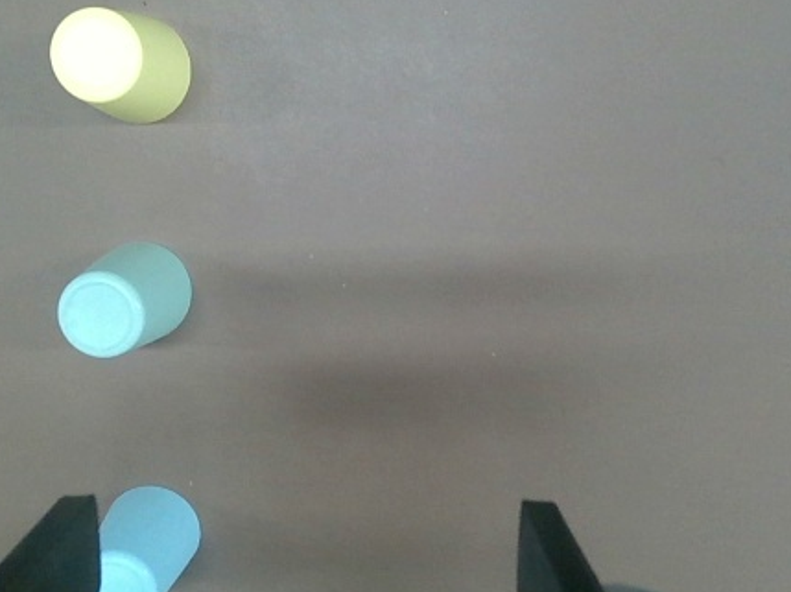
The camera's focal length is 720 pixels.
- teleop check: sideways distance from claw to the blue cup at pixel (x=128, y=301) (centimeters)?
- 13.4 centimeters to the left.
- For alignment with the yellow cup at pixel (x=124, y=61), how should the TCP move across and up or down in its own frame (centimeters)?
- 12.9 centimeters to the left, then 14.5 centimeters up.
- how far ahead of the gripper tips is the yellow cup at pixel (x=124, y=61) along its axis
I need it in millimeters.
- 279 millimeters.
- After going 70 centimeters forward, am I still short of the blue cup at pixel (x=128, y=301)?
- No.
